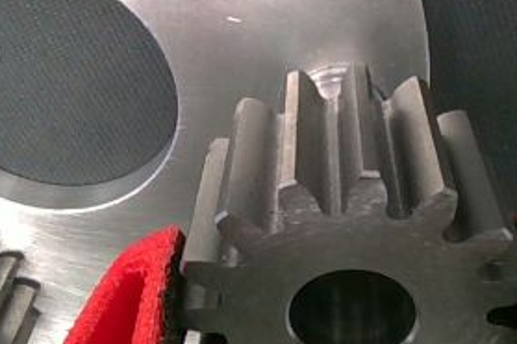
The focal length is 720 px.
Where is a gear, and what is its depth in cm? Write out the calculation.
Position in the image: (299, 232)
Opposite edges: (186, 315), (492, 188)
Apparent size = √((492 − 186)² + (315 − 188)²) = 331 px
Physical size ≈ 3.9 cm
Distance = focal length × physical size ÷ apparent size = 720 × 3.9 ÷ 331 = 8.5 cm
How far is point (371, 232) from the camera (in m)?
0.079
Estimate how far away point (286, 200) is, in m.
0.078
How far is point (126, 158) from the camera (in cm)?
13.8
